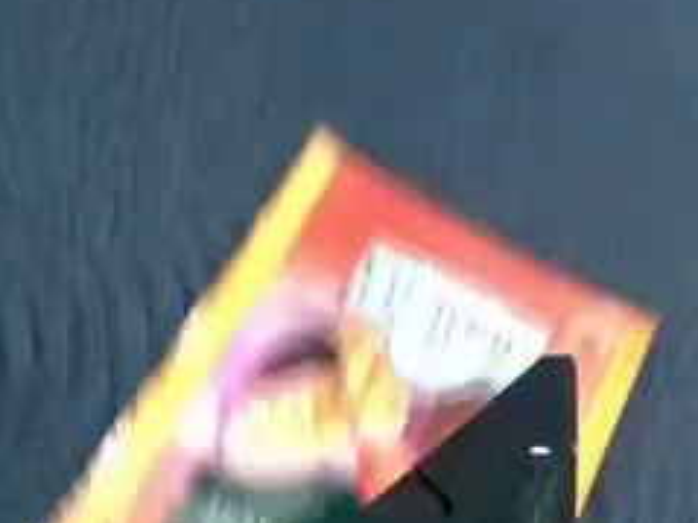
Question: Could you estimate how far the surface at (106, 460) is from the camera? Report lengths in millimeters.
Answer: roughly 139 mm

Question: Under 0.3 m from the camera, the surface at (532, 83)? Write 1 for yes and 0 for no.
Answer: 1

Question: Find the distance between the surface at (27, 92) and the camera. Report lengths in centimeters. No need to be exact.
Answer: roughly 16 cm

